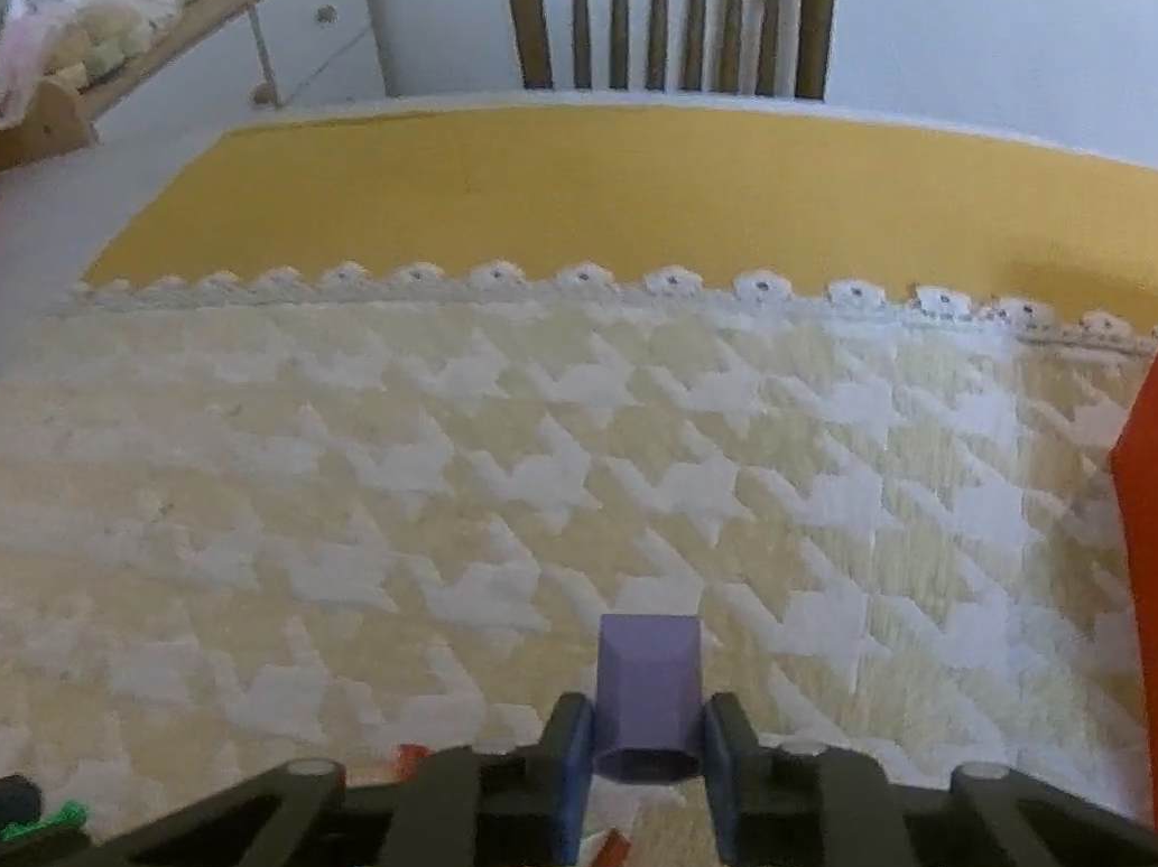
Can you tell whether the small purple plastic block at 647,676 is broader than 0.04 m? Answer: No.
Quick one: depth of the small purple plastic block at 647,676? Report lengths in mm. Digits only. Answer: 137
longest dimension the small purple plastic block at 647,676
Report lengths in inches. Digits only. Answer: 1.1
